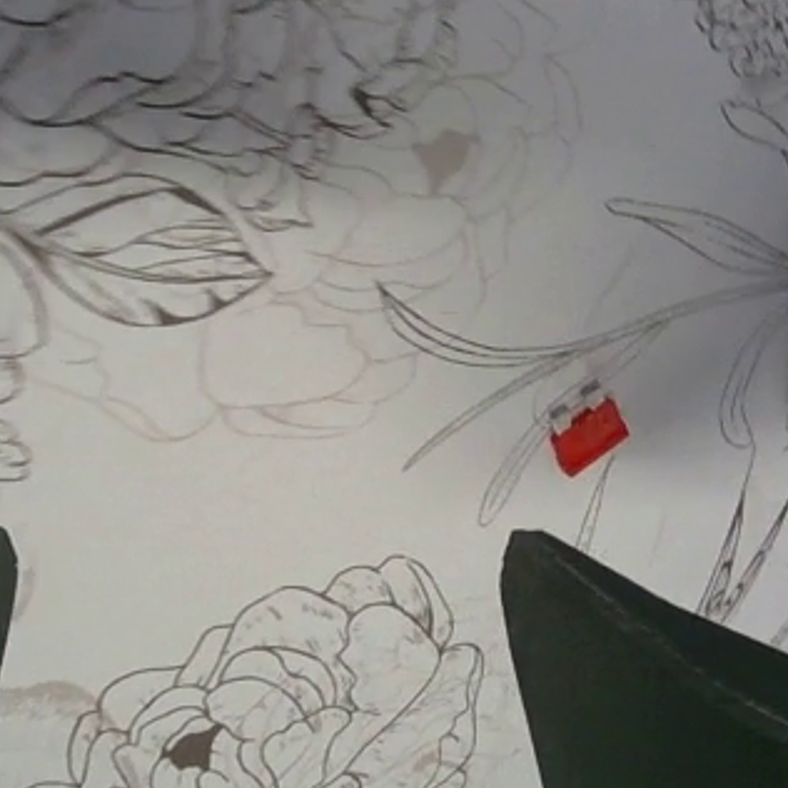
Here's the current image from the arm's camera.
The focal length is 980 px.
Operator: For my lab report, what is the width of the red fuse at (587, 425)? [meters] Number only.
Robot: 0.018
Operator: How far does the camera sit from the red fuse at (587, 425)? [meters] Number only.
Robot: 0.240
